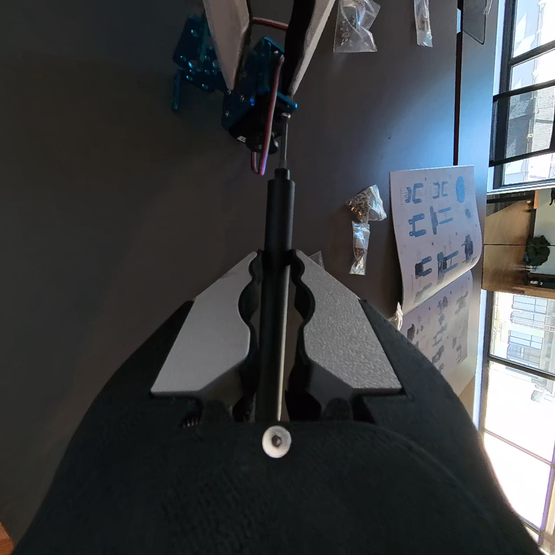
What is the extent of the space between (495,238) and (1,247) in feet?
17.00

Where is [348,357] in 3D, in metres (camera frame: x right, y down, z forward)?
(0.021, 0.024, 0.072)

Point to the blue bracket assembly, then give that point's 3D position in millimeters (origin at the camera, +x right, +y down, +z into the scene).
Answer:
(239,107), at (-23, -102, 144)

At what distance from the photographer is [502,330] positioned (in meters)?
3.07

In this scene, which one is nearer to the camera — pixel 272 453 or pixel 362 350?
pixel 272 453

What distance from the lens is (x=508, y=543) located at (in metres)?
0.04

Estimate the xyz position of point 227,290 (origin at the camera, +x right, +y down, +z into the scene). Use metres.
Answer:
(-0.021, 0.006, 0.100)

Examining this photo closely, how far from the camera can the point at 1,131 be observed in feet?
0.38

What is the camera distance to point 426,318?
1.308ft

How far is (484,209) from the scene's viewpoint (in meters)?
0.49

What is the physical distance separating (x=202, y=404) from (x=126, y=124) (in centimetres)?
16.2

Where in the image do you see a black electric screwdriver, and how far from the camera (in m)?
(278, 210), 0.138 m

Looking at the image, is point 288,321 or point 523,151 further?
point 523,151

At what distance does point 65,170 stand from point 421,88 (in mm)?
405

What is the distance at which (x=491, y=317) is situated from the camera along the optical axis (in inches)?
120.85

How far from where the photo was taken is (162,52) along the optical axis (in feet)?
0.48

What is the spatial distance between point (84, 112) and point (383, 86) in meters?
0.29

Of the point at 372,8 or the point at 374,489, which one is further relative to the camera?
the point at 372,8

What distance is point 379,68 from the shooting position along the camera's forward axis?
26.3 cm
